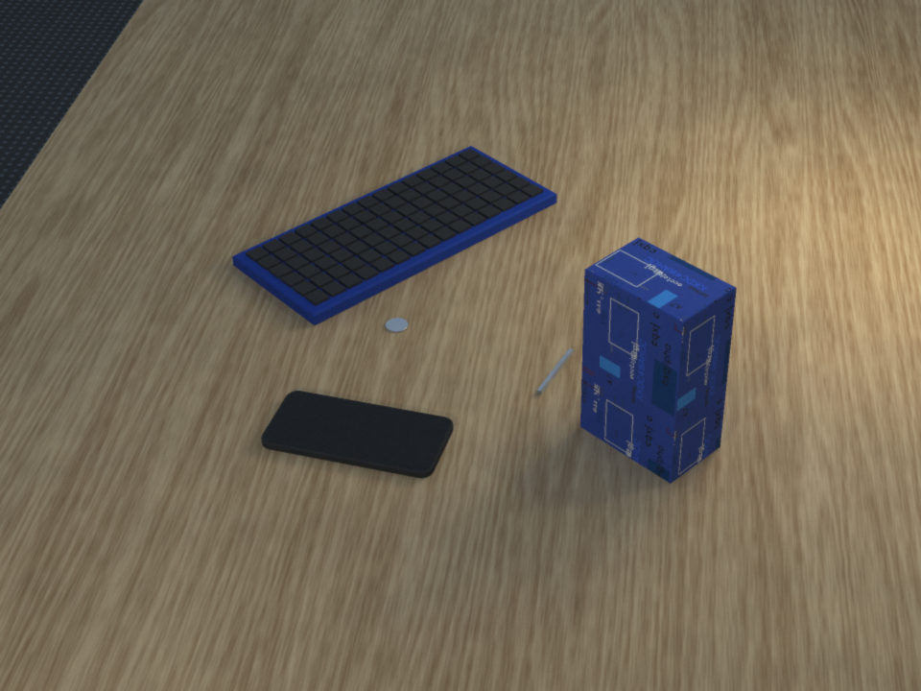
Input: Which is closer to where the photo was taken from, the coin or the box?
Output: box
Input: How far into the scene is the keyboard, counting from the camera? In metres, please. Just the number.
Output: 1.46
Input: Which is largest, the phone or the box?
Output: box
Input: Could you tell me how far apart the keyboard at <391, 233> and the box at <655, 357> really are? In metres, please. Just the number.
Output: 0.40
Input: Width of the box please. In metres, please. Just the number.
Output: 0.11
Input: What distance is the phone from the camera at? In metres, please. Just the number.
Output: 1.25
